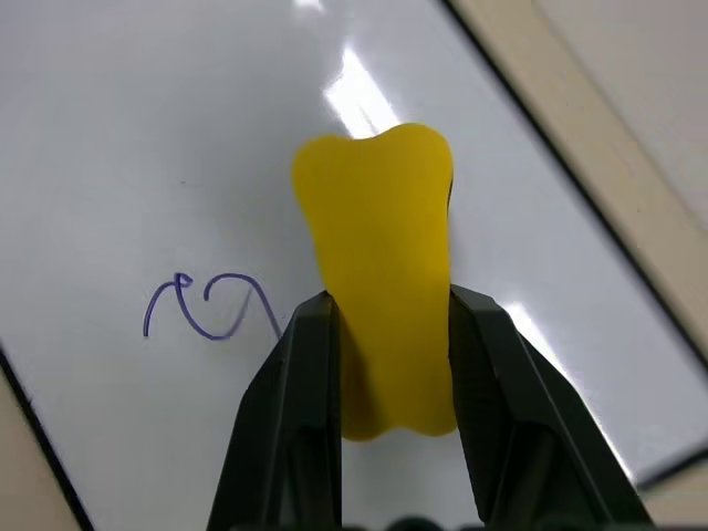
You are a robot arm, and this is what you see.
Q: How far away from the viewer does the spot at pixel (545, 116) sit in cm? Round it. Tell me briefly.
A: It's roughly 13 centimetres from the lens.
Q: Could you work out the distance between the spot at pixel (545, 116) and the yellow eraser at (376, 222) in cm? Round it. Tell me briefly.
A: Just about 8 centimetres.
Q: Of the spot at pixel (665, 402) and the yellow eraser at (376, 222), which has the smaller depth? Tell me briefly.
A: The yellow eraser at (376, 222) is in front.
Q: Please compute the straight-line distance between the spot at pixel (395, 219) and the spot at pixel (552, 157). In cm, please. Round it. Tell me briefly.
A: 7 centimetres or so.
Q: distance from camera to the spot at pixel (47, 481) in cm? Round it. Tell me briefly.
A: 15 centimetres, roughly.
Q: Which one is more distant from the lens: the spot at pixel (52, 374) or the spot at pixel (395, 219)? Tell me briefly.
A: The spot at pixel (52, 374), by depth.
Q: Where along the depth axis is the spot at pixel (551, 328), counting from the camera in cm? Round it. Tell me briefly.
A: About 13 centimetres from the camera.
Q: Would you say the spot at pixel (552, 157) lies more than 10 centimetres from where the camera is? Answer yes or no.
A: Yes.
